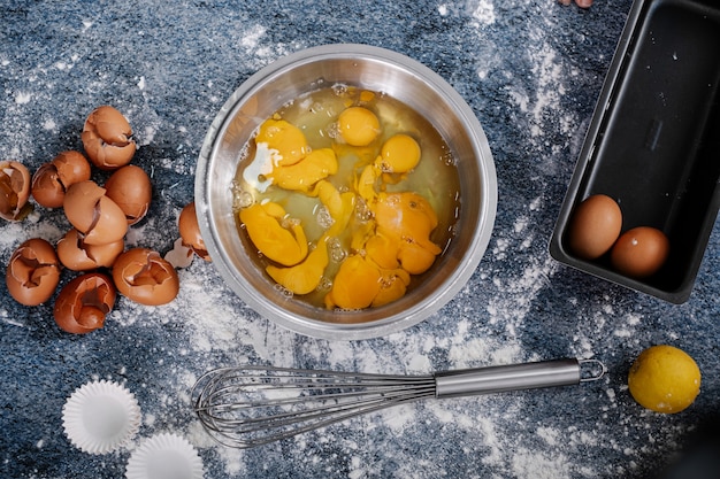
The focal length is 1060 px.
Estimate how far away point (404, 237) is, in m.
0.842
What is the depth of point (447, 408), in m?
0.870
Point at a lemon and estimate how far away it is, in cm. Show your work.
Location: (664, 379)
Edge pixels: (629, 372), (699, 386)
Span in pixels = √((699 − 629)² + (386 − 372)²) = 71 px
Physical span ≈ 5.6 cm
Distance = focal length × physical span ÷ span in pixels = 1060 × 5.6 ÷ 71 = 83.6 cm
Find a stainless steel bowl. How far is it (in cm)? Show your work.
Location: (373, 79)
Edge pixels: (196, 178), (495, 187)
Span in pixels = √((495 − 196)² + (187 − 178)²) = 299 px
Physical span ≈ 23.6 cm
Distance = focal length × physical span ÷ span in pixels = 1060 × 23.6 ÷ 299 = 83.7 cm
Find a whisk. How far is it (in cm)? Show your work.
Location: (347, 393)
Edge pixels: (196, 410), (603, 369)
Span in pixels = √((603 − 196)² + (410 − 369)²) = 409 px
Physical span ≈ 33.3 cm
Distance = focal length × physical span ÷ span in pixels = 1060 × 33.3 ÷ 409 = 86.3 cm
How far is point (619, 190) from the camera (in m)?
0.871
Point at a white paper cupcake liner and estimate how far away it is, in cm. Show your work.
Location: (100, 417)
Edge pixels: (62, 424), (139, 409)
Span in pixels = √((139 − 62)² + (424 − 409)²) = 78 px
Physical span ≈ 6.4 cm
Distance = focal length × physical span ÷ span in pixels = 1060 × 6.4 ÷ 78 = 87.0 cm
